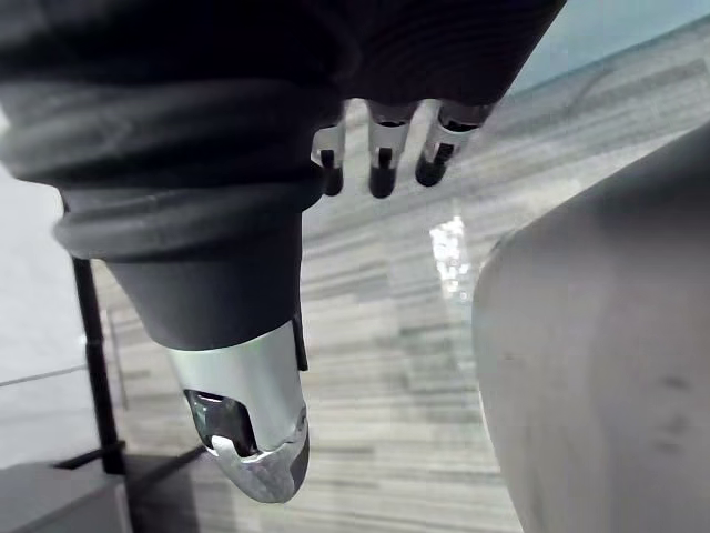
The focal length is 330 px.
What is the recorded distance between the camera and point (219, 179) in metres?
0.052

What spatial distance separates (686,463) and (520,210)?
45.4 cm

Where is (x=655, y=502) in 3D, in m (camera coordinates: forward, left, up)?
(0.101, -0.096, -0.070)

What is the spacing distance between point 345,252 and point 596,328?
1.701ft

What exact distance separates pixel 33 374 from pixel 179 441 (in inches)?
16.11

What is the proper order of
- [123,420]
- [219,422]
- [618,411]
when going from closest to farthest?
[219,422], [618,411], [123,420]

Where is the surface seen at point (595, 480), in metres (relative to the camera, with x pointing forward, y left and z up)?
(0.118, -0.089, -0.072)

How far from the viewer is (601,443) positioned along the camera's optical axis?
0.381 feet

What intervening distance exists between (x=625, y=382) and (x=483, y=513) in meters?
0.534

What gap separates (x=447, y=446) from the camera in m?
0.539

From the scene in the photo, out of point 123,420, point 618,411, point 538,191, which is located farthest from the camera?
point 123,420

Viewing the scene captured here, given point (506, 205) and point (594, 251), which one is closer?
point (594, 251)

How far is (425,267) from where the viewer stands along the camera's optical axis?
55.6cm

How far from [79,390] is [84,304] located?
0.242 m

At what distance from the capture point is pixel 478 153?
1.696ft

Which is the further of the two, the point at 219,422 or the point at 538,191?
the point at 538,191

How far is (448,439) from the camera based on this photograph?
1.766ft

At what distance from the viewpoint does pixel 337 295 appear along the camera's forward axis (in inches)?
25.08

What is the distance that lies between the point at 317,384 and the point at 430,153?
1.827ft

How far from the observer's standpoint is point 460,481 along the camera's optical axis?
0.530 m

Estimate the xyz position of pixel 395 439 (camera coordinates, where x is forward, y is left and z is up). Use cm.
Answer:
(58.2, -8.8, -27.9)

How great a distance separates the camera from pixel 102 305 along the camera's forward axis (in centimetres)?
101.6

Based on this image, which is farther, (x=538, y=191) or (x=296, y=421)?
(x=538, y=191)
